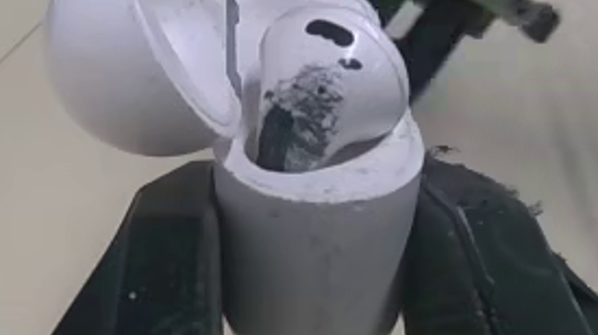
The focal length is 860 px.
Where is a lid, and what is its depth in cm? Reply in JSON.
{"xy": [140, 20], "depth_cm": 7.8}
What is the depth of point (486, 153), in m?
0.388
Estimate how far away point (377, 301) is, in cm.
8.3
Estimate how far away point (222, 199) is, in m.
0.080
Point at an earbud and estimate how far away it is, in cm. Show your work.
Location: (333, 79)
Endpoints: (262, 89), (407, 89)
Size in pixels = 407 - 262 = 145 px
Physical size ≈ 1.4 cm
Distance = focal length × physical size / size in pixels = 860 × 1.4 / 145 = 8.3 cm
